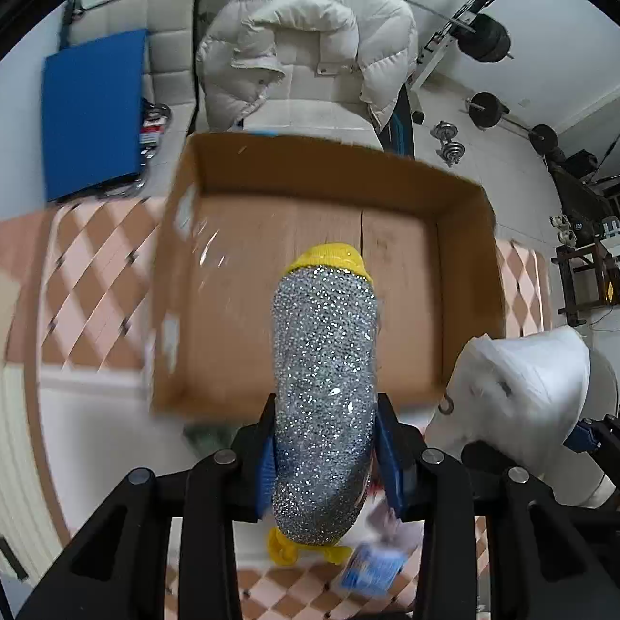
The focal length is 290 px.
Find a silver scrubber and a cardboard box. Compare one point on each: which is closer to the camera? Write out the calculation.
Silver scrubber: pixel (326, 396), depth ≈ 9.4 cm
Cardboard box: pixel (324, 158), depth ≈ 26.7 cm
Compare the depths: 9.4 < 26.7
Answer: silver scrubber
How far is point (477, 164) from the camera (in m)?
1.485
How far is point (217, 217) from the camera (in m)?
0.317
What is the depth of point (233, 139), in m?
0.229
